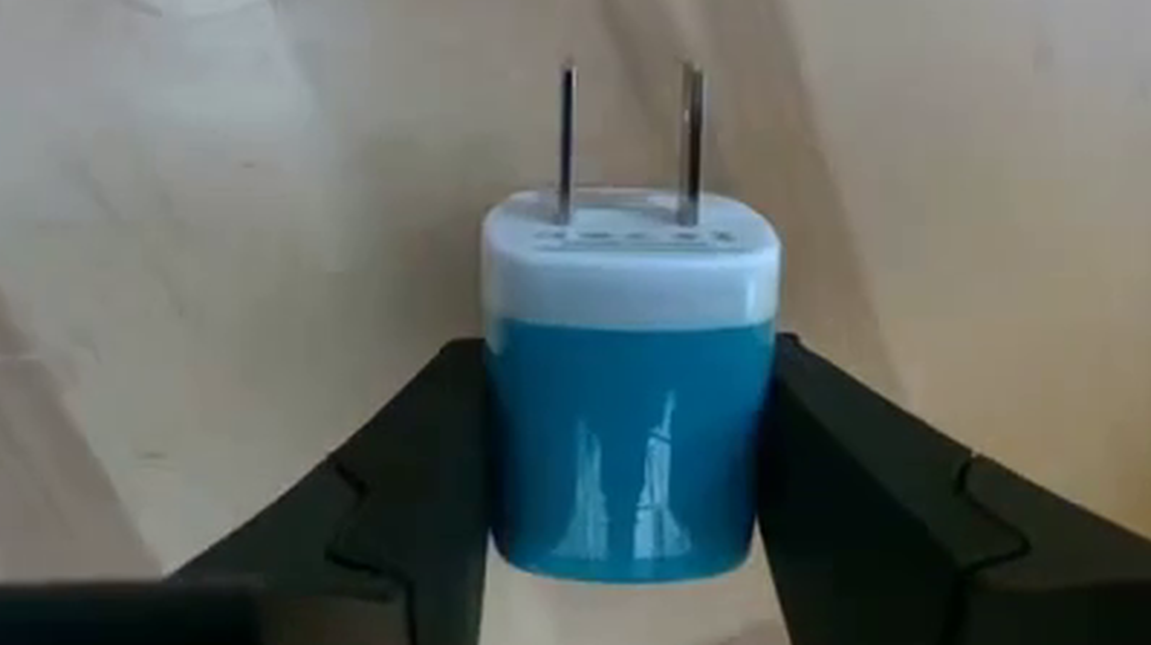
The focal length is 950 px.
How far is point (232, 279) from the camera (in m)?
0.119
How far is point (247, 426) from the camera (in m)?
0.124
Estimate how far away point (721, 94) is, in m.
0.119
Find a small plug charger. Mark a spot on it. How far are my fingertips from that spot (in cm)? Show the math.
Where the fingertips would meet: at (642, 389), depth ≈ 10.9 cm
Small plug charger: at (629, 270), depth ≈ 9.0 cm
Forward = object depth - fingertip depth = 9.0 - 10.9 = -1.9 cm
Right of the fingertips ≈ -0.3 cm
Down from the fingertips ≈ -1.4 cm
Straight-line distance = sqrt(forward^2 + right^2 + down^2) = sqrt((-1.9)^2 + (-0.3)^2 + (-1.4)^2) = 2.4 cm
